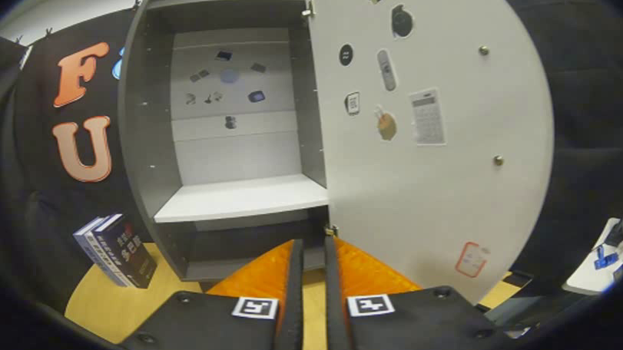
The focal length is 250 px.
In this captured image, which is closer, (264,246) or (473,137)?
(473,137)

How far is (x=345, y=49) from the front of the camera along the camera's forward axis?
0.322 meters

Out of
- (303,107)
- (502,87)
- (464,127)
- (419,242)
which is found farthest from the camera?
(303,107)

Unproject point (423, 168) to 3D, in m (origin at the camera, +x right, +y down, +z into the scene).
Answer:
(0.115, -0.006, 0.241)

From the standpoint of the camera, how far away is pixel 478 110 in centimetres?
16.3

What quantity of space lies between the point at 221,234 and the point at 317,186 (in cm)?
35.9

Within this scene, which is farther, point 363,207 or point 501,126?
point 363,207

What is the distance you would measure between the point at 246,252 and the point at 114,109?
2.356 ft

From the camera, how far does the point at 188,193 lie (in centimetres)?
57.7

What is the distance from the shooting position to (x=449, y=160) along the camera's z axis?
8.08 inches

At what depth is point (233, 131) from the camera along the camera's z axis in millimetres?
679

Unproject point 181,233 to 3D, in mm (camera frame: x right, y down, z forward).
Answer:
(-321, 173, 554)

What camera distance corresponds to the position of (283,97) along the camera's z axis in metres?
0.701

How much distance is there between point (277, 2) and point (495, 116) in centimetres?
55.5

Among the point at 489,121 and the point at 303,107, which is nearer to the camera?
the point at 489,121

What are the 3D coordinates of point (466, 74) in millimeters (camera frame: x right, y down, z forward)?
(128, -91, 162)

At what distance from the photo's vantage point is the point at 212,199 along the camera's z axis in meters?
0.534

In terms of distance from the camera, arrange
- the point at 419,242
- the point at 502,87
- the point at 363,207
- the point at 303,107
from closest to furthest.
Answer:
the point at 502,87
the point at 419,242
the point at 363,207
the point at 303,107

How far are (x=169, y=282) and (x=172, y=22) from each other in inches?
31.77

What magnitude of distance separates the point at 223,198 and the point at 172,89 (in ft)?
1.293

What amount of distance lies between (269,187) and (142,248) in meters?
0.477

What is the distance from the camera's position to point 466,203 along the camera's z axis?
0.638ft

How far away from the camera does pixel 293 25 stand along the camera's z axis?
1.966 ft
